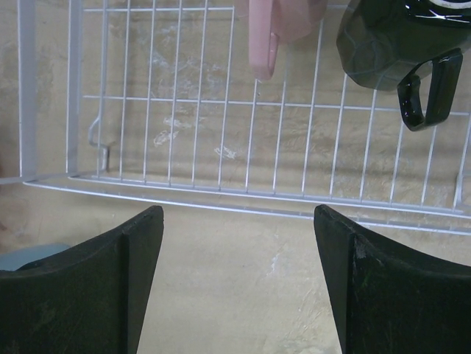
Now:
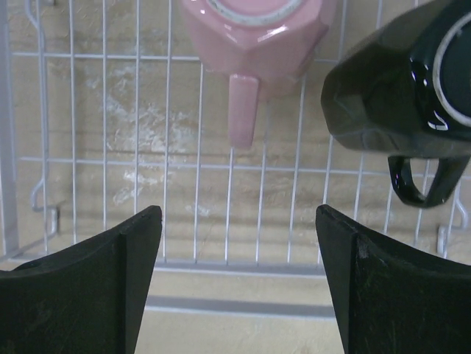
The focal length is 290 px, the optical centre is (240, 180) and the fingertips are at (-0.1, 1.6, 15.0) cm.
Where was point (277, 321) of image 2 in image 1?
[293, 261]
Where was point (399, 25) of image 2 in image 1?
out of view
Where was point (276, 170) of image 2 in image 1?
[297, 117]
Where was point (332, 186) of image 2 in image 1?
[349, 133]
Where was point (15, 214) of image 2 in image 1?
[76, 141]
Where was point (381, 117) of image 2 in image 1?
[375, 23]
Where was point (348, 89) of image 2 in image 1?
[352, 15]
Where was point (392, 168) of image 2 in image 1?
[401, 97]
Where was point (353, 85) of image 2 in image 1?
[356, 8]
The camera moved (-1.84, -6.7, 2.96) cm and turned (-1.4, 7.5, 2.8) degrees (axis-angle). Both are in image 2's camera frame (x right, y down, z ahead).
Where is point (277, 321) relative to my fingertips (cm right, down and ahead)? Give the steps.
Same point in image 1: (293, 261)
Lens distortion: small
Corrected for the turn = (293, 261) rotated by (1.4, -7.5, -2.8) degrees = (258, 250)
Disparity in y = 250 - 321 = -71 px
Pixels from centre = 250 - 180 = 70 px
Depth = (focal length × move down - pixels from centre × move ahead) / disparity = (290 × (-6.7) - 70 × 2.96) / (-71) = (-1943 - 207.2) / (-71) = -2150.2 / (-71) = 30.3 cm
Right of the camera = (x - centre x) × depth / focal length = (277 - 240) × 30.3 / 290 = 3.9 cm
Down from the camera = (y - centre y) × depth / focal length = (321 - 180) × 30.3 / 290 = 14.7 cm
Offset = (right, down, depth) - fingertips = (3.9, 14.7, 30.3) - (-0.1, 1.6, 15.0) = (4.0, 13.1, 15.3) cm
Between the fingers? no
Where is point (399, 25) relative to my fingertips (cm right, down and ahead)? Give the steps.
Same point in image 1: out of view, so can't triangulate
Depth by eye ≈ 13.4 cm
Right of the camera ≈ 7.5 cm
Down from the camera ≈ -7.3 cm
Offset = (right, down, depth) - fingertips = (7.5, -7.3, 13.4) - (-0.1, 1.6, 15.0) = (7.6, -8.9, -1.6) cm
Between the fingers? no
